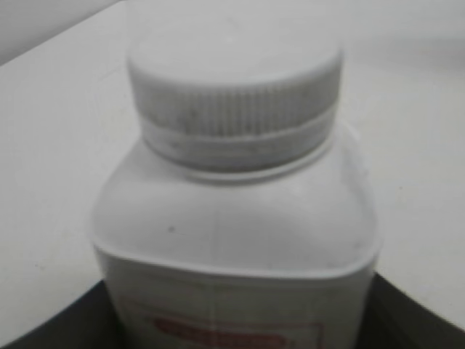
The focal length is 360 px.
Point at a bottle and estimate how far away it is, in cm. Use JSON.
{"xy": [192, 206], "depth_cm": 19.5}
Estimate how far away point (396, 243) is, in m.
0.173
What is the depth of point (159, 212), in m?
0.192
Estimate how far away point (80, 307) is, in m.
0.080
